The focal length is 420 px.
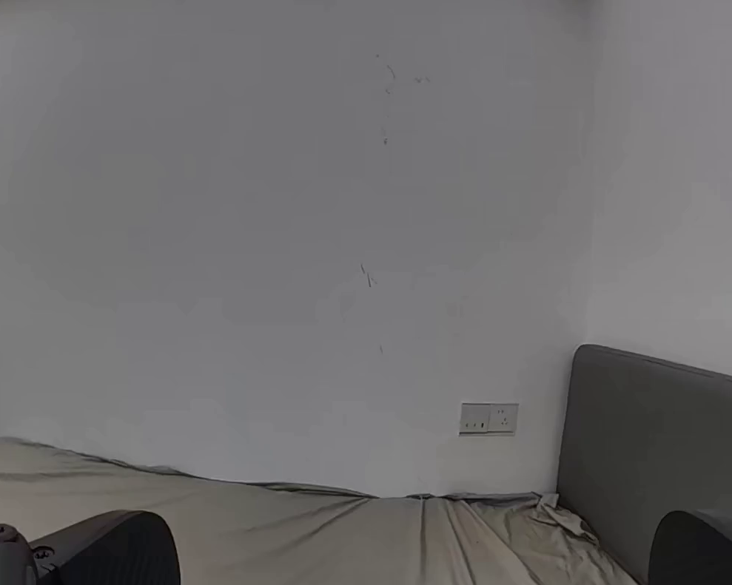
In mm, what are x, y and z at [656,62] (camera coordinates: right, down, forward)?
(754, -641, 844)

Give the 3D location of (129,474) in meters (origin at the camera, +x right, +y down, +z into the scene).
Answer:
(-0.742, 0.538, 1.093)

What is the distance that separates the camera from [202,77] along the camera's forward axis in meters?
1.15

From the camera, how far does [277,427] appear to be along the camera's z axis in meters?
1.17

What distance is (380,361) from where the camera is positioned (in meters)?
1.17

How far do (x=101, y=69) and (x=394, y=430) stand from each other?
5.012 ft

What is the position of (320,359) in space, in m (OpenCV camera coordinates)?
(-0.128, 0.187, 1.168)

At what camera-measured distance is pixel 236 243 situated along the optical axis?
1.16 metres

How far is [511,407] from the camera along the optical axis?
1179mm

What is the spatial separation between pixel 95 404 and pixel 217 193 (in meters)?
0.77

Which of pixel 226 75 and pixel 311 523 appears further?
pixel 226 75

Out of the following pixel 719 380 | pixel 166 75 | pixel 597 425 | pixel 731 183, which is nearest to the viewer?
pixel 719 380

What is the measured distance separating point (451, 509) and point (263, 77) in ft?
4.54

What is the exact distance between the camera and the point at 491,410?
1.18m

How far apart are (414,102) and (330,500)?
3.881 ft

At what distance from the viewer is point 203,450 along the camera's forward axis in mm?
1166

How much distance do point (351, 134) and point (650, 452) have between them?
1.12 metres

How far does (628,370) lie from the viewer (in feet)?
2.79

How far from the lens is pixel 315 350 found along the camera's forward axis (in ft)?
3.83

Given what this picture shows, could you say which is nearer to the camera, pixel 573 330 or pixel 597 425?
pixel 597 425

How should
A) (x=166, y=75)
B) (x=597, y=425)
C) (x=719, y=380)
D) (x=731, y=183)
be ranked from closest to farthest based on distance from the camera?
(x=719, y=380), (x=731, y=183), (x=597, y=425), (x=166, y=75)

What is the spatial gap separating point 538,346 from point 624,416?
37.5 centimetres

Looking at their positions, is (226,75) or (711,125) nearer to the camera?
(711,125)
